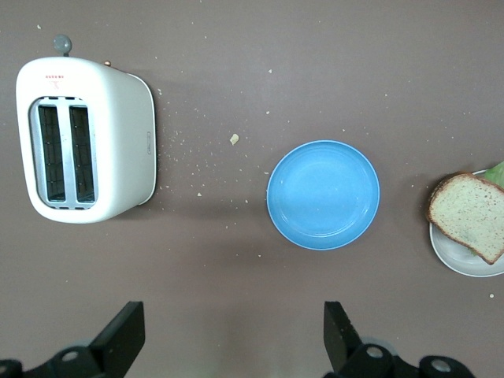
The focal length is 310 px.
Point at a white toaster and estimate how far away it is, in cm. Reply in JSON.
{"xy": [87, 112], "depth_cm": 42.1}
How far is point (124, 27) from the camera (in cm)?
52.5
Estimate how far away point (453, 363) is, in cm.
9.3
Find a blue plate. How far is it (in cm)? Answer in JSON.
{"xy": [323, 197], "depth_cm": 56.2}
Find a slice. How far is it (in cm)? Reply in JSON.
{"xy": [466, 206], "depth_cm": 50.5}
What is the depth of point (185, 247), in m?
0.595
